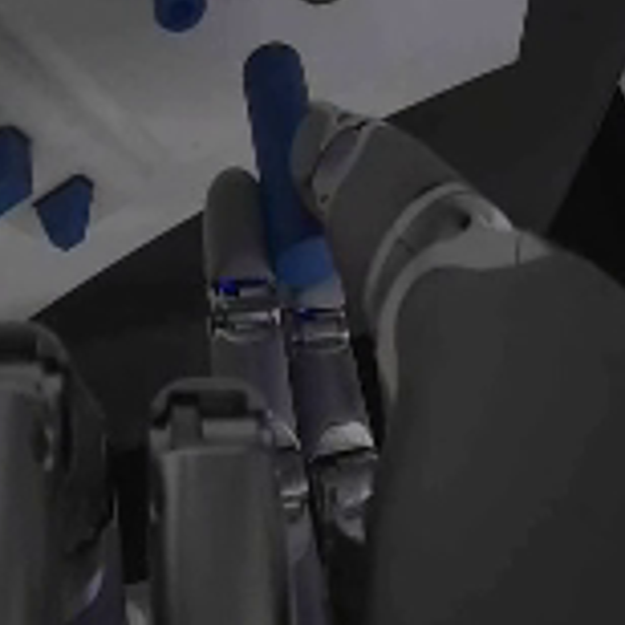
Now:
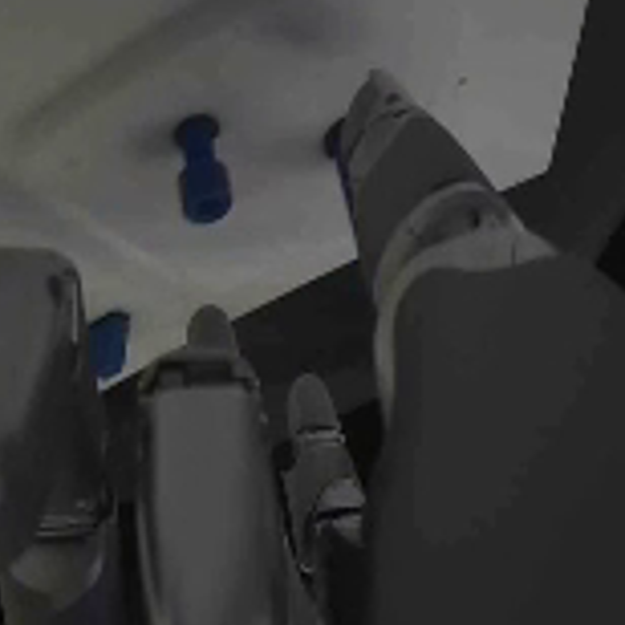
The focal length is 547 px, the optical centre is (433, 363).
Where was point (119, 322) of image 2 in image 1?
[83, 189]
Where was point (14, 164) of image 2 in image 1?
out of view
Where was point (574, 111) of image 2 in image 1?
out of view
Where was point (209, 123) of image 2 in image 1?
out of view
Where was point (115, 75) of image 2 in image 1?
out of view
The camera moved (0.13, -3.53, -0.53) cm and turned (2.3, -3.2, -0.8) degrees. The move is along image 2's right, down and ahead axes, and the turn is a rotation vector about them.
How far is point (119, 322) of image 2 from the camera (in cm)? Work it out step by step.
Match in image 1: (83, 189)
Lens distortion: too large to triangulate
Estimated depth ≈ 19.4 cm
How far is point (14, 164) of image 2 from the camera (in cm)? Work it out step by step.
Match in image 1: out of view, so can't triangulate
Estimated depth ≈ 11.2 cm
